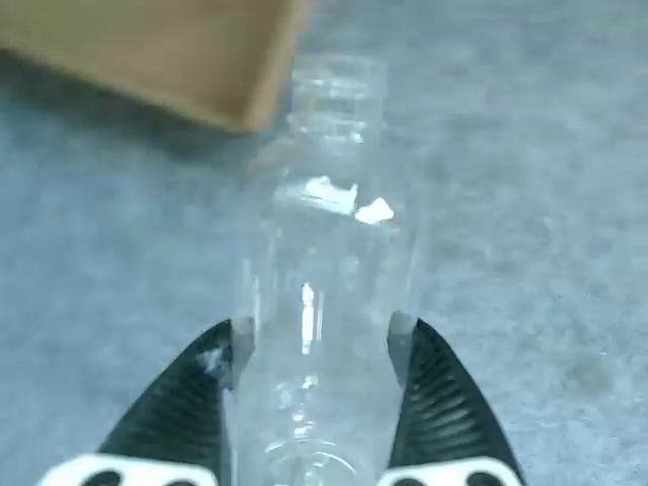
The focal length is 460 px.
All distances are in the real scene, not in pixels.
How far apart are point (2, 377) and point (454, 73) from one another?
0.27 m

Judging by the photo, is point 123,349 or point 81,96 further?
point 123,349

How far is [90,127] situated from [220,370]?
15.9 centimetres

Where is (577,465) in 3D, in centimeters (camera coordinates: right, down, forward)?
(13.8, 12.6, 26.0)

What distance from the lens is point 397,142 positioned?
8.20 inches

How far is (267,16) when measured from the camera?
0.635 ft

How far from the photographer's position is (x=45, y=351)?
237 millimetres

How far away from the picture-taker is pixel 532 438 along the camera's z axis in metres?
0.26

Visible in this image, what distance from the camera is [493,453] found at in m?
0.08

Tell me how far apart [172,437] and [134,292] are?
166 millimetres

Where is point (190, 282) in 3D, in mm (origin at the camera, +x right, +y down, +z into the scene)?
(-72, 20, 228)

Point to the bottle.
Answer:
[324, 305]

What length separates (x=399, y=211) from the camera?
0.21 meters

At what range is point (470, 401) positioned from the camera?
9.1cm

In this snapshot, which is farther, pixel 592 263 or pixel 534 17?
pixel 592 263

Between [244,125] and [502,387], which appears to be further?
[502,387]

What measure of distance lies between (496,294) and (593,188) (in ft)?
0.22

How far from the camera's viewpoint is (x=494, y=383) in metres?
0.24
